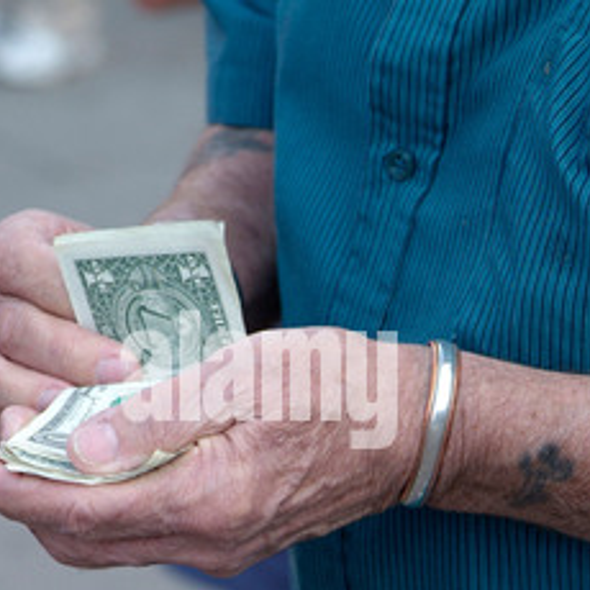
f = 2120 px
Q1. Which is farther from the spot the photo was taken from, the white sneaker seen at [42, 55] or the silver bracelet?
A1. white sneaker

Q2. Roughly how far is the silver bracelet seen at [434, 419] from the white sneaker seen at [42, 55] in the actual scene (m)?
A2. 2.76

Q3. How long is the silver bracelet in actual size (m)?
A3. 0.08

